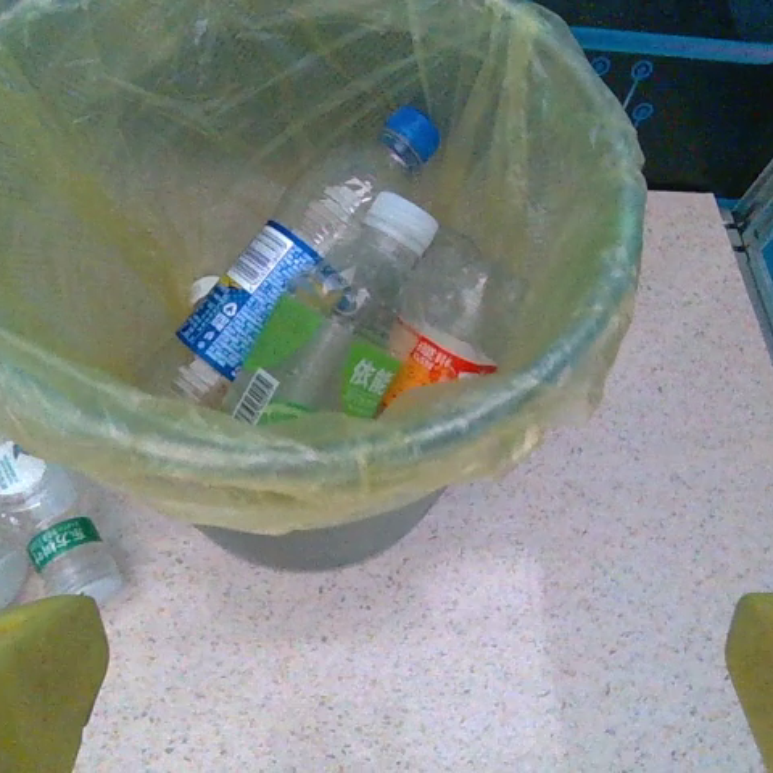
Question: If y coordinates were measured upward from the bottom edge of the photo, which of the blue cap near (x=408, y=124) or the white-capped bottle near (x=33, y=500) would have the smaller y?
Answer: the white-capped bottle

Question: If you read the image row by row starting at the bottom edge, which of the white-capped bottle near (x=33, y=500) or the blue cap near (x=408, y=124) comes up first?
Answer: the white-capped bottle

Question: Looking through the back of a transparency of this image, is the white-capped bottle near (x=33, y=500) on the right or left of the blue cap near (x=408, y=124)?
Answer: right

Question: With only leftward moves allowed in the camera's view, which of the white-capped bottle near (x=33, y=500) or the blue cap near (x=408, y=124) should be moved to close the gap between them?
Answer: the blue cap

